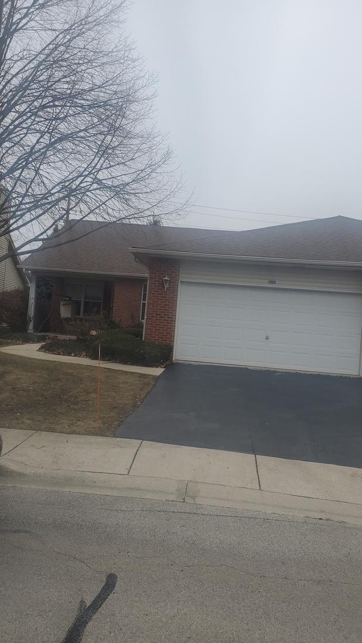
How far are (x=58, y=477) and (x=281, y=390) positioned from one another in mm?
6158

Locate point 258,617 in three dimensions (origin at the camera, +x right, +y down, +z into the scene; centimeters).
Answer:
(52, 198, 324)

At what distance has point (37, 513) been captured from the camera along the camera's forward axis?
15.5ft

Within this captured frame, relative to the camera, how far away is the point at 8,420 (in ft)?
25.4

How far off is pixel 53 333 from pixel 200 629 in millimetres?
17882

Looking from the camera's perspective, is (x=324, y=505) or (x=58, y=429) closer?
(x=324, y=505)

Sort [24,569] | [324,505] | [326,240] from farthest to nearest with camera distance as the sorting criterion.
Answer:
[326,240]
[324,505]
[24,569]

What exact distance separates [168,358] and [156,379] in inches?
78.8

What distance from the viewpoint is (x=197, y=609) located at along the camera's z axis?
10.8ft

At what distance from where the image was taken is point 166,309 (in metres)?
13.4

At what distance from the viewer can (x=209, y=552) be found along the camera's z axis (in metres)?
4.13

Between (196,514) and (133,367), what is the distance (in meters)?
7.53

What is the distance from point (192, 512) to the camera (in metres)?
4.93

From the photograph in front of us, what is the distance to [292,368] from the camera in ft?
42.7

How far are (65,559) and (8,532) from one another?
2.43ft

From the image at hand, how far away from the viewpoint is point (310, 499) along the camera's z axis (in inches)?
214

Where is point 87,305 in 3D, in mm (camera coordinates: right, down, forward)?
(-4037, -705, 20891)

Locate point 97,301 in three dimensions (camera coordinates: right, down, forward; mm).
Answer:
(-3576, -859, 20891)

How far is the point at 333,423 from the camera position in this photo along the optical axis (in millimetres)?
8352

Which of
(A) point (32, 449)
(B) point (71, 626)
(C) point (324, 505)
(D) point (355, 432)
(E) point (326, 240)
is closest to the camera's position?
(B) point (71, 626)

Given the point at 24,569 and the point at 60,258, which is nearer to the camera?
the point at 24,569

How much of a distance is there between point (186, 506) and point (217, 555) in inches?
42.0

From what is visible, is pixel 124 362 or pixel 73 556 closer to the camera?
pixel 73 556
